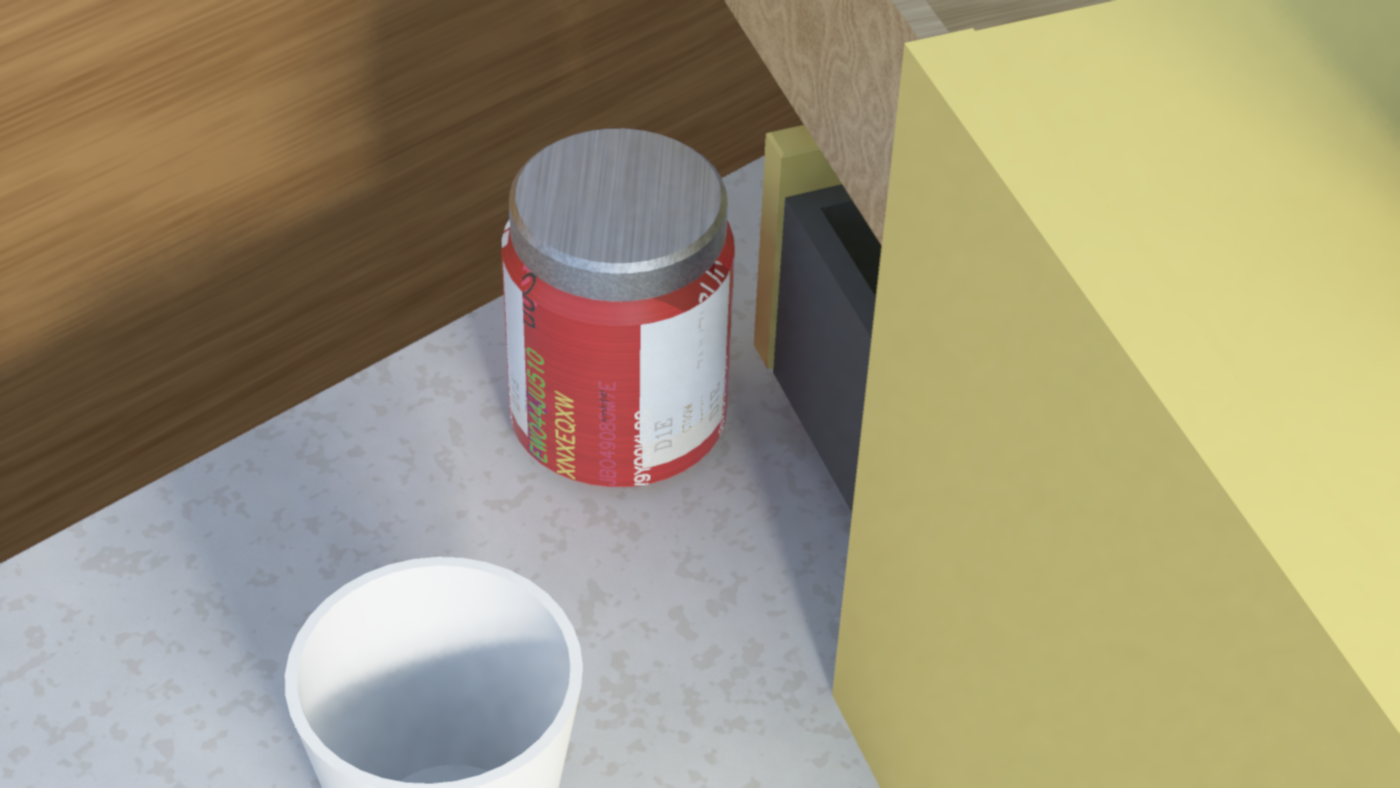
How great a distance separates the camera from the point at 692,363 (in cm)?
68.9

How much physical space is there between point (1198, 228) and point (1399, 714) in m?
0.121

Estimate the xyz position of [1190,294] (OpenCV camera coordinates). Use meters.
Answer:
(0.096, -0.019, 0.448)

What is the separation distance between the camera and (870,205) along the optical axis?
2.034ft

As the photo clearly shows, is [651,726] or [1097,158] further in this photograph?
[651,726]

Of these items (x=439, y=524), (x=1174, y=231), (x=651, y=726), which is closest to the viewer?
(x=1174, y=231)

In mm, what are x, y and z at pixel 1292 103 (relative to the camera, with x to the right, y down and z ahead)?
(127, -62, 491)

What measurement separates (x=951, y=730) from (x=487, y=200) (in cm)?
47.9

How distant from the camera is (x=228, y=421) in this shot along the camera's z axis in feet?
3.185

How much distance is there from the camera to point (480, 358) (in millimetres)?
763

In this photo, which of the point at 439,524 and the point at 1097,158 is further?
the point at 439,524

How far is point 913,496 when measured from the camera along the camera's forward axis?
56.5 cm

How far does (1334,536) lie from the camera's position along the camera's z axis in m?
0.405

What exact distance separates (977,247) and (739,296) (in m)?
0.300

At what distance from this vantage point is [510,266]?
68.1cm

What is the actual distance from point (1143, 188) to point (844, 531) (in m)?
0.262

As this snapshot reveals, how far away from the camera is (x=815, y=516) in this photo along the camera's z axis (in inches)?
28.27
